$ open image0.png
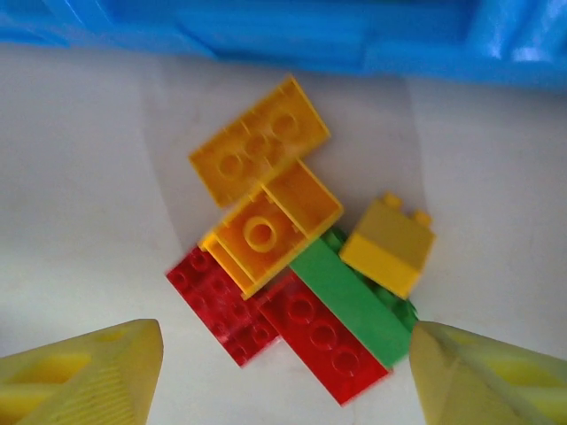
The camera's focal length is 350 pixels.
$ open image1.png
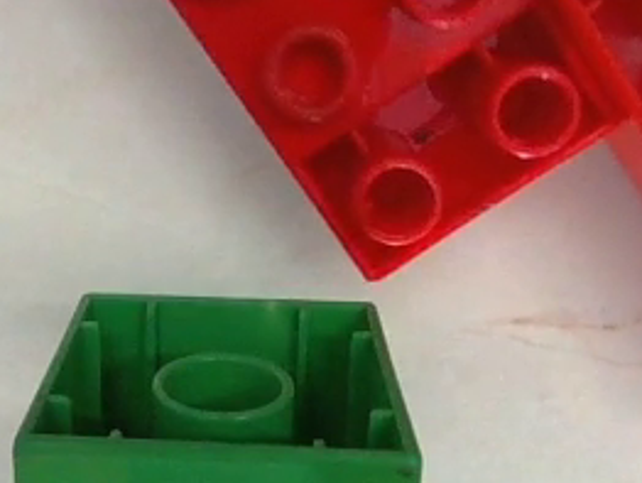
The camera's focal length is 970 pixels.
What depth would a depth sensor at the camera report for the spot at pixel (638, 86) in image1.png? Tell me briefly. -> The depth is 10.1 cm.
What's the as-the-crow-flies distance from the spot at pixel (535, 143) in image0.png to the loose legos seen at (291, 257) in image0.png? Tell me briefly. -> My estimate is 12.1 cm.
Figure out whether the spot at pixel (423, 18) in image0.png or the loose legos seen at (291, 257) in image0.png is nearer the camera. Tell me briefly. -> Pretty sure it's the spot at pixel (423, 18) in image0.png.
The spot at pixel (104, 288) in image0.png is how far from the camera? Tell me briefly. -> Somewhere near 21.9 cm.
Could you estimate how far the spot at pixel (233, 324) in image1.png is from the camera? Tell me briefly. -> 9.8 cm.
